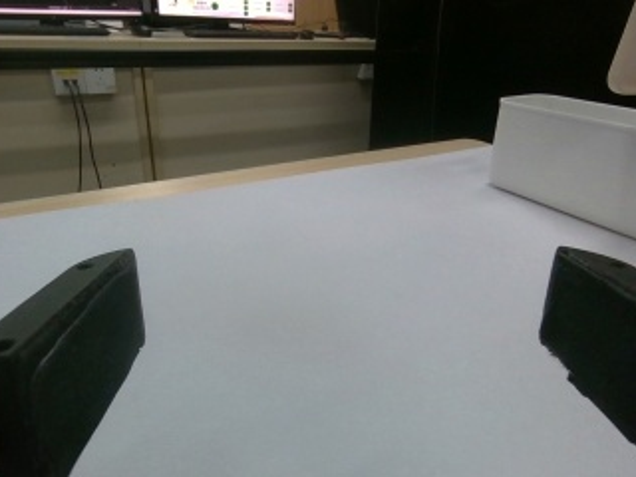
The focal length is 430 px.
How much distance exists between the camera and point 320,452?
18.8 centimetres

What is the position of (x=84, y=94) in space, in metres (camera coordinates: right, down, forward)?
(-0.696, -0.429, 1.247)

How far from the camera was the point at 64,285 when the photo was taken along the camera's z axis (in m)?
0.07

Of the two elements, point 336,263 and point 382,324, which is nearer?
point 382,324

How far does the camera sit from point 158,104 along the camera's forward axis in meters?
1.41

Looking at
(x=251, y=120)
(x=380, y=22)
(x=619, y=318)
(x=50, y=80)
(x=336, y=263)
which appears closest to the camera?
(x=619, y=318)

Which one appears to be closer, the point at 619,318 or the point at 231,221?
the point at 619,318

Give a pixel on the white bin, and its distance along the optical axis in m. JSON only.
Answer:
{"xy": [613, 169], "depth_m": 0.389}

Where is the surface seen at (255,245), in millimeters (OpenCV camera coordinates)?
(-50, 6, 343)

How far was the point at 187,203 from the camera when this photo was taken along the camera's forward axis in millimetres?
403

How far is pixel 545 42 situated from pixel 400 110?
0.49m

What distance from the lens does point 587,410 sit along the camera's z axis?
221 millimetres

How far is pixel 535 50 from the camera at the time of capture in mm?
1182

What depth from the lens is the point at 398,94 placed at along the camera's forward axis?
1.50 meters

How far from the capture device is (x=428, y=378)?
232 millimetres

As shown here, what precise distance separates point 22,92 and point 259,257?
1.23m

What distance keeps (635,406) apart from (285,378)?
172mm

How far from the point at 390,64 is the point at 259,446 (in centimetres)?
144.9
